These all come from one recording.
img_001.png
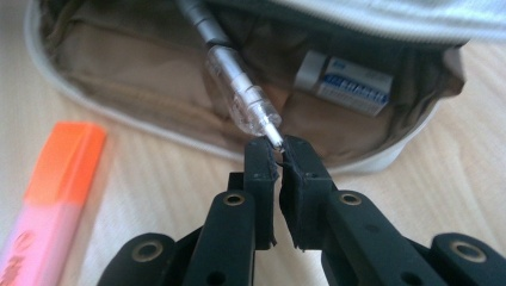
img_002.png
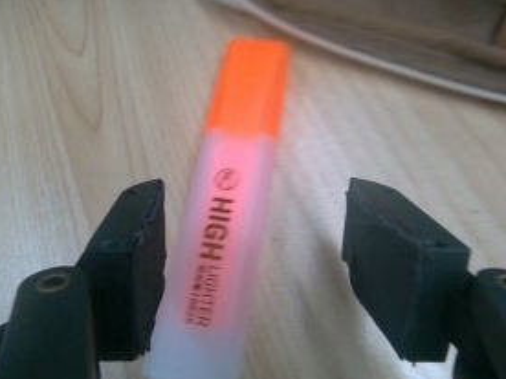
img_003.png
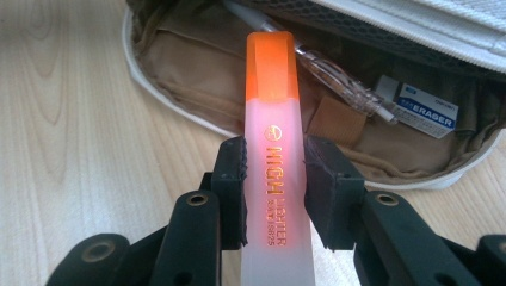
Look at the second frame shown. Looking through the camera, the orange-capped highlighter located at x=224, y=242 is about 4.5 inches away.
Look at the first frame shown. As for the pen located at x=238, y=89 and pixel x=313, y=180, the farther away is the pen located at x=238, y=89.
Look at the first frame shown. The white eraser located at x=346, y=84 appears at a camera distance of 4.7 inches.
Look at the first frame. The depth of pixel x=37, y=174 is 4.6 inches.
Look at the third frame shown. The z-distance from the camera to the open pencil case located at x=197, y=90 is 6.1 inches.
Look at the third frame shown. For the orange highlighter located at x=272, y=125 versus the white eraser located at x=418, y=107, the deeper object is the white eraser.
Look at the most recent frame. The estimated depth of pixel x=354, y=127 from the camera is 5.3 inches.
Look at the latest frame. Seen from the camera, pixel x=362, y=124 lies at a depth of 5.3 inches.
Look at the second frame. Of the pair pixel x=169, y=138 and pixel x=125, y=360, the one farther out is pixel x=169, y=138.
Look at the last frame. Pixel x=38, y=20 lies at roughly 7.6 inches from the camera.
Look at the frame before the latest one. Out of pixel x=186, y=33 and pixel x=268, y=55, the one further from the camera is pixel x=186, y=33.
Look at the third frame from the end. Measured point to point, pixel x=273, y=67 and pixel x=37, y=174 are 4.8 inches apart.
